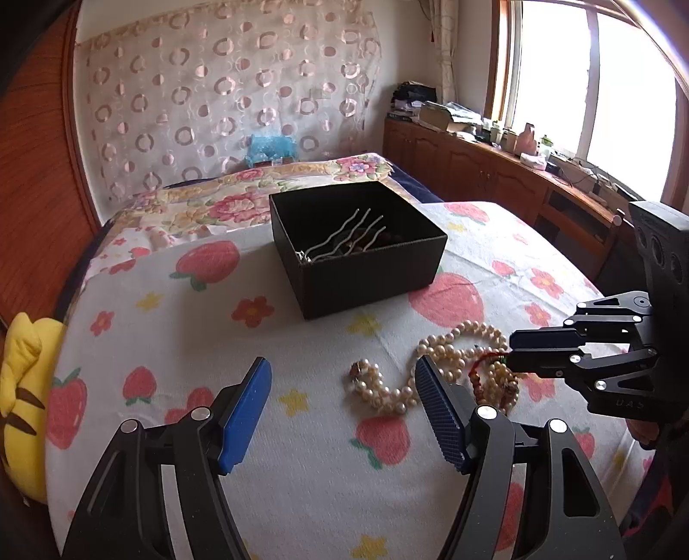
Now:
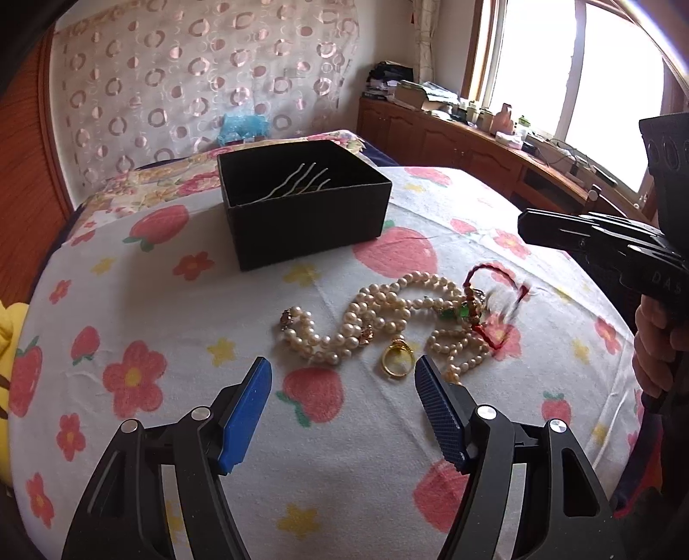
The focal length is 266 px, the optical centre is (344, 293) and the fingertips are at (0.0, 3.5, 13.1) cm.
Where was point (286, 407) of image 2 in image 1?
[360, 453]
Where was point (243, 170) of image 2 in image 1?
[296, 213]
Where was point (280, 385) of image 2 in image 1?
[353, 433]
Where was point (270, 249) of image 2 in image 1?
[335, 301]
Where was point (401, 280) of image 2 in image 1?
[455, 330]
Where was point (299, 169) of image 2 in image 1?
[354, 215]
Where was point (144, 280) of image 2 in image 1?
[199, 322]
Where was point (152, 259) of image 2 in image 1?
[205, 300]
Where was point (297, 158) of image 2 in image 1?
[349, 201]
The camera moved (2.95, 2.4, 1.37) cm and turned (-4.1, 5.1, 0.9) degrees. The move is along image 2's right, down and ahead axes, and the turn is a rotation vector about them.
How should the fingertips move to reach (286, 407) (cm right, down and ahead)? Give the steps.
In image 1: (360, 453)
Lens distortion: too large to triangulate
Depth by eye ~ 13.1 cm
Right of the camera ~ -3.1 cm
Down from the camera ~ 6.2 cm
From the fingertips = (right, down, depth) - fingertips = (-3.1, 6.2, 13.1) - (0.0, 3.5, 13.1) = (-3.1, 2.7, 0.0) cm
Would the fingertips close on that exact spot? no
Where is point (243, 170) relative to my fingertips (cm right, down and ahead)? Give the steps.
In image 1: (296, 213)
Lens distortion: too large to triangulate
Depth by eye ~ 24.1 cm
Right of the camera ~ -10.5 cm
Down from the camera ~ -12.7 cm
From the fingertips = (right, down, depth) - fingertips = (-10.5, -12.7, 24.1) - (0.0, 3.5, 13.1) = (-10.5, -16.2, 11.0) cm
Would the fingertips close on that exact spot? no
